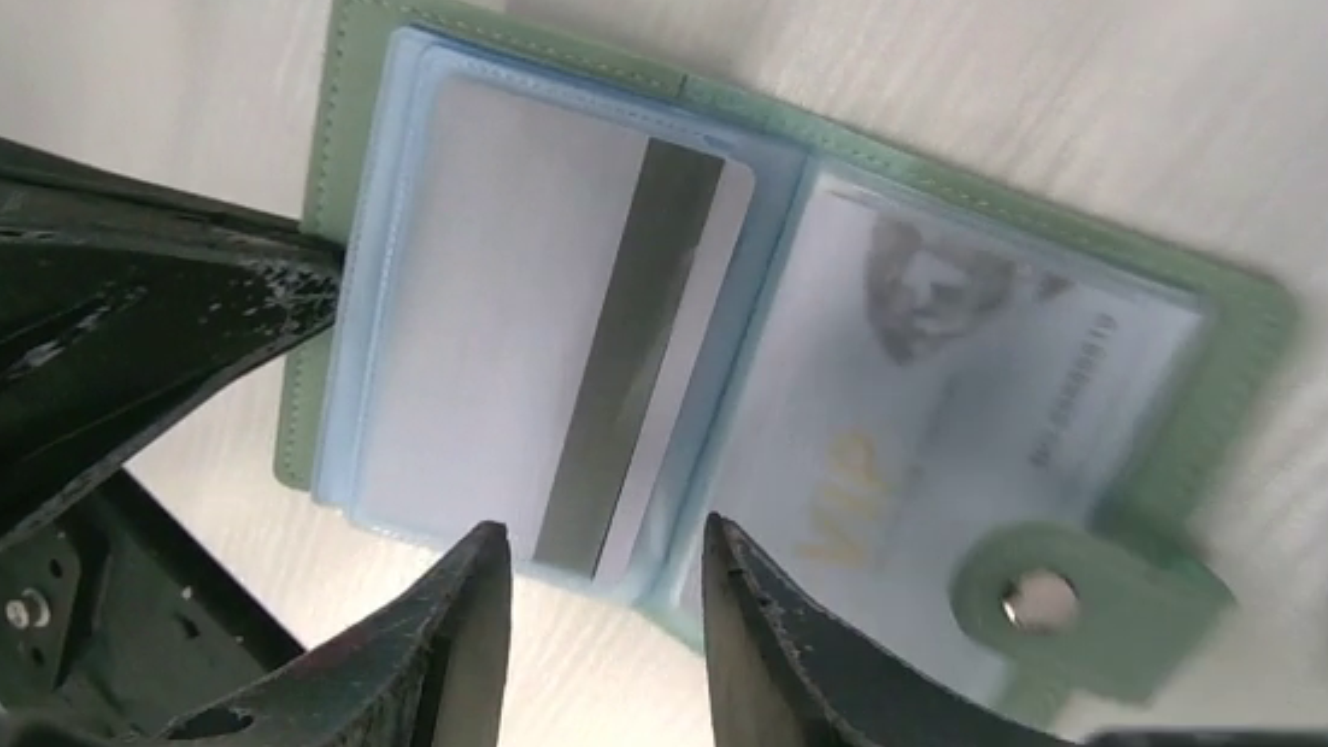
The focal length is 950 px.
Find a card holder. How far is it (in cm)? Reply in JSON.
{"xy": [649, 297], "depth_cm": 16.4}
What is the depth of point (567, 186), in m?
0.16
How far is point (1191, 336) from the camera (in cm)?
14.0
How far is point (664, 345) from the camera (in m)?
0.17
